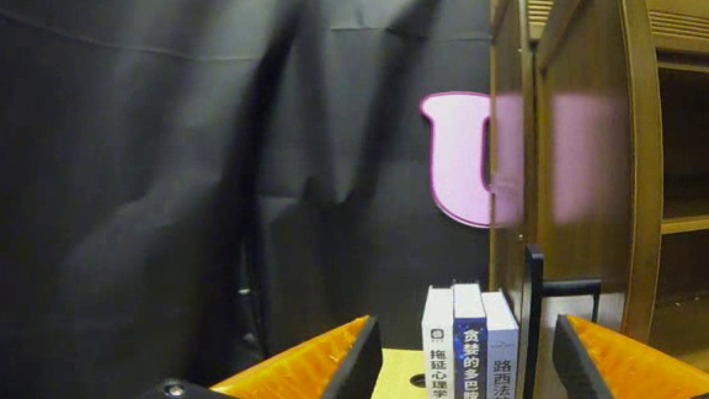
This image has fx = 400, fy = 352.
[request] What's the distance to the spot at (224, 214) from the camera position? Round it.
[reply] 22 in, roughly.
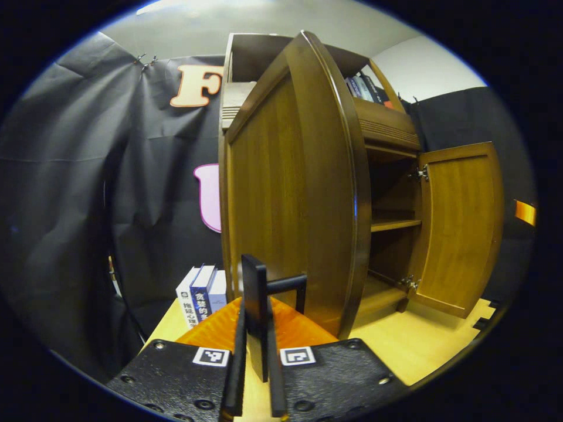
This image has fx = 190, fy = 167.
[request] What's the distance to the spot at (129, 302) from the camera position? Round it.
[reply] 17 in, roughly.
